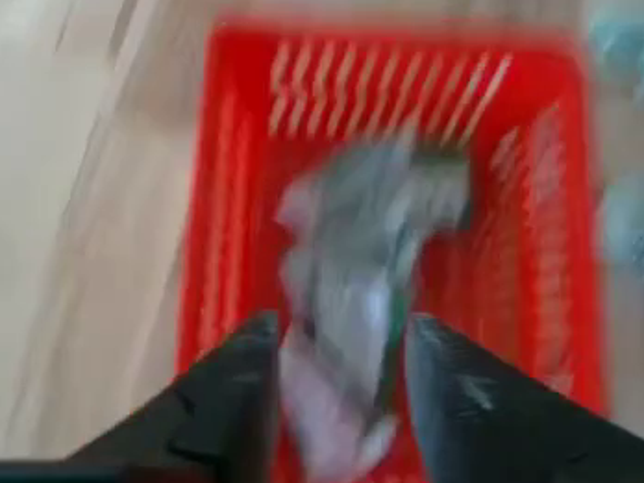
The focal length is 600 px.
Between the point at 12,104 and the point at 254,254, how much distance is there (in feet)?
0.37

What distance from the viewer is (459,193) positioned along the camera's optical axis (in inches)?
8.83

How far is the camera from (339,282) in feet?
0.68

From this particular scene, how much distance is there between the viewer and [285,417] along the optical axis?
0.663 ft

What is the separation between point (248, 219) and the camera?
21.0 centimetres

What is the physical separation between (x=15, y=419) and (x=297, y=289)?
0.11 meters

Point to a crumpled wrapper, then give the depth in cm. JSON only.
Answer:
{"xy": [346, 304], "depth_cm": 20.4}

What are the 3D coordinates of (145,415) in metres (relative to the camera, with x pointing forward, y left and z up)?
(0.067, 0.020, -0.020)

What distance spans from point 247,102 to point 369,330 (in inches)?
3.43

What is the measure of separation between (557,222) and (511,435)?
0.434ft

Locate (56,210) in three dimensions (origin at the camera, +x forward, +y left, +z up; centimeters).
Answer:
(21.8, 9.9, 1.2)

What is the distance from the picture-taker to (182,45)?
236 millimetres

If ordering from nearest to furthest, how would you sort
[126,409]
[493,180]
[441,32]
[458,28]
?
[441,32], [126,409], [493,180], [458,28]

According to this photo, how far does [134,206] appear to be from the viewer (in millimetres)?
221

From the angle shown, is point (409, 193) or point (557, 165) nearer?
point (557, 165)

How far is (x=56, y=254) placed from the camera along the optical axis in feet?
0.70

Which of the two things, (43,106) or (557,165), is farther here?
(43,106)

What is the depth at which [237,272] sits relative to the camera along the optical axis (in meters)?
0.20
